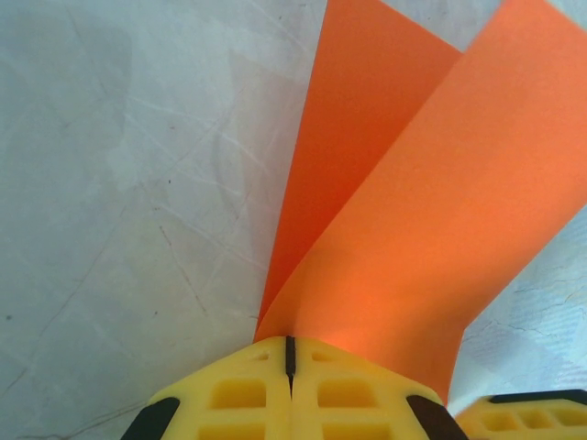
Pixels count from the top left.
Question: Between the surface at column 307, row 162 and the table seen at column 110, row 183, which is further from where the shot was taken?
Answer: Farther: the surface at column 307, row 162

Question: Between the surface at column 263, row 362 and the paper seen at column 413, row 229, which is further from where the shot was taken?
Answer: Farther: the paper seen at column 413, row 229

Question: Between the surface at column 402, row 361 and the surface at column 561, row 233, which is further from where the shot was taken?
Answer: Farther: the surface at column 561, row 233

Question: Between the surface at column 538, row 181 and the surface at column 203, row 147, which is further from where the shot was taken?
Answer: Farther: the surface at column 538, row 181

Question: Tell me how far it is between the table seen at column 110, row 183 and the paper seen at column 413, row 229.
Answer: Looks like 8.1 cm.

